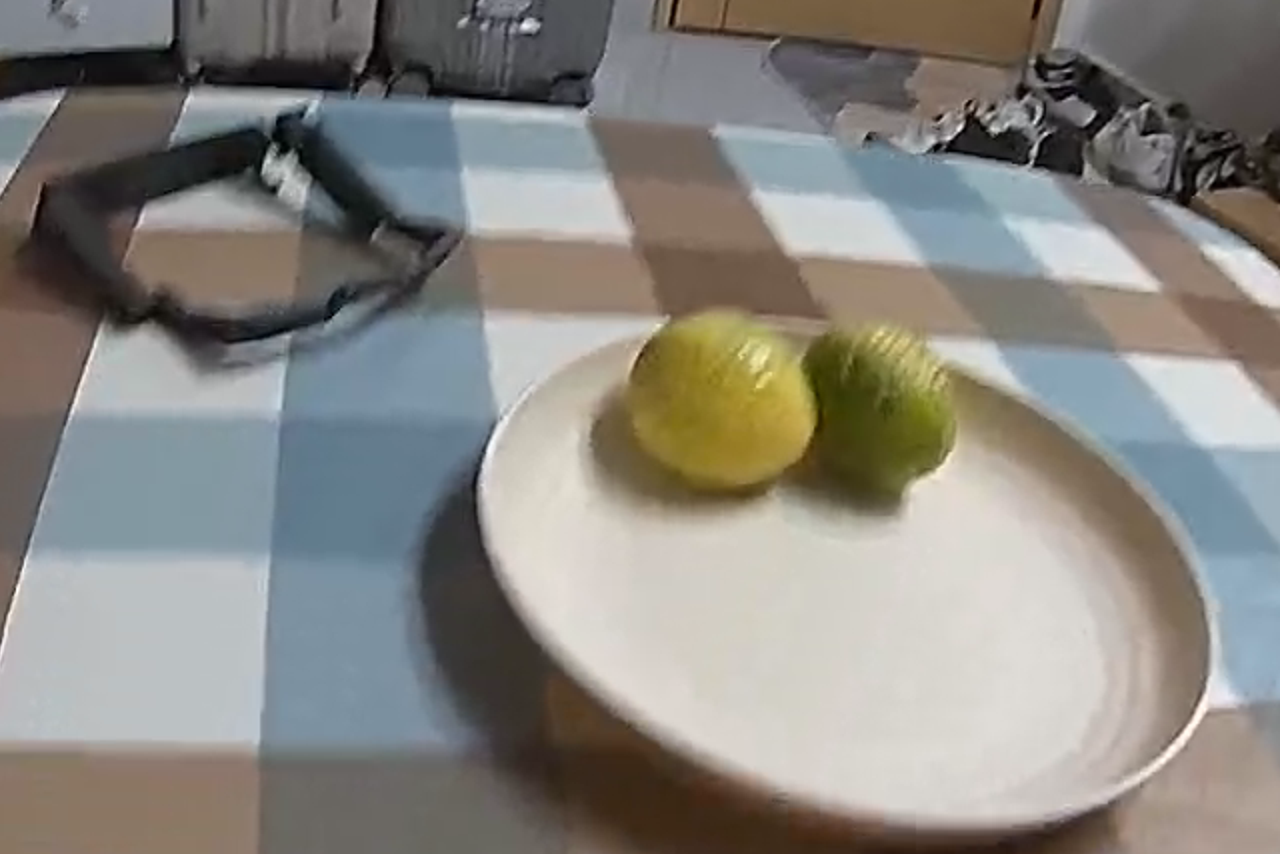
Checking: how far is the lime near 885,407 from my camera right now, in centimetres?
34.6 centimetres
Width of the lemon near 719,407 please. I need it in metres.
0.054 metres
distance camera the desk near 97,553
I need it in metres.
0.302 metres
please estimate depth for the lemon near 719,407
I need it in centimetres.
33.3 centimetres
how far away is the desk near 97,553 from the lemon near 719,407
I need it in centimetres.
17.1 centimetres
